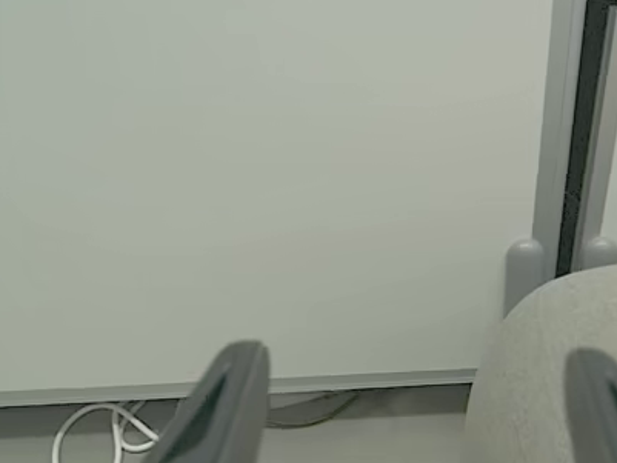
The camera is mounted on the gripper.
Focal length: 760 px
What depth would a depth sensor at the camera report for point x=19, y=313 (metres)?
0.821
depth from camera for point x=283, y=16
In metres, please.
0.684
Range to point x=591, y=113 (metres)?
0.709
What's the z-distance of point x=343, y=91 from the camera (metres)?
0.708
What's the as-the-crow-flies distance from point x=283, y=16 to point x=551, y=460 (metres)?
0.470
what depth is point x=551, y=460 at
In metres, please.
0.346
